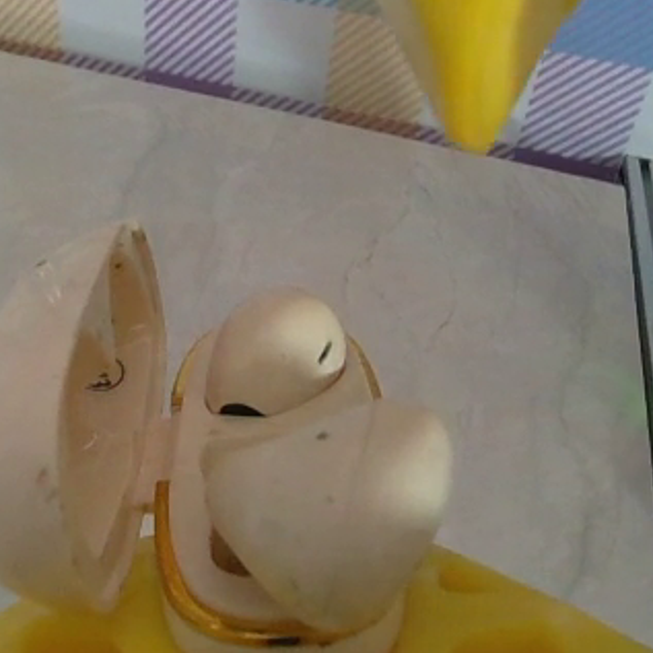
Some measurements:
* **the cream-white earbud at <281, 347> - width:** 1.3 cm
